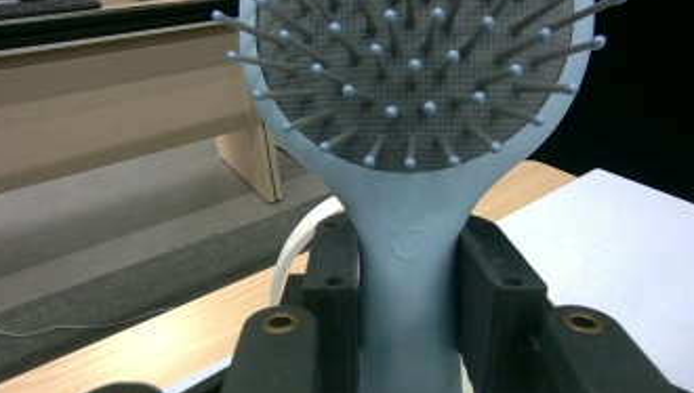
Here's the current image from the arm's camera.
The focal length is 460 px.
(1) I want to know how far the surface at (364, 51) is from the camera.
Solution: 3.4 in
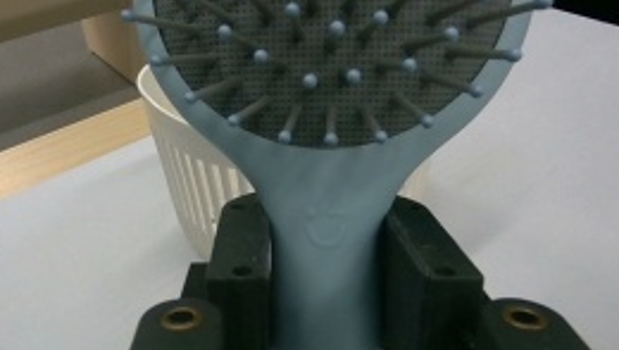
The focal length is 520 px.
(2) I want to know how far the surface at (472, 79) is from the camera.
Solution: 3.4 in
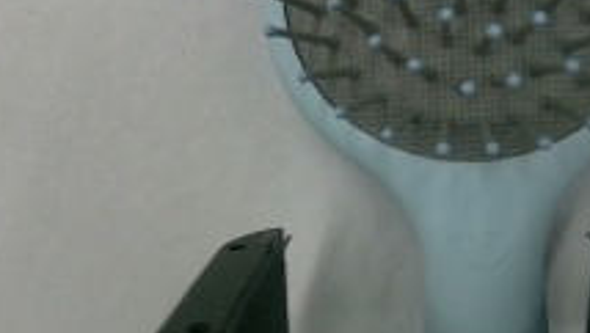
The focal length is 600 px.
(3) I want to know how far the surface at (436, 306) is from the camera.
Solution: 3.4 in
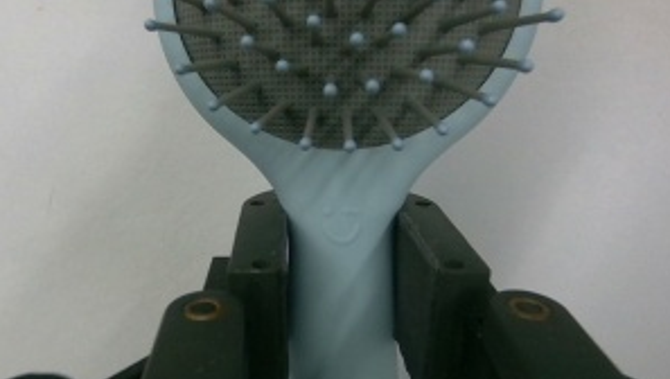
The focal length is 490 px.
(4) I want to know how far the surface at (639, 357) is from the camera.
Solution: 6.0 in
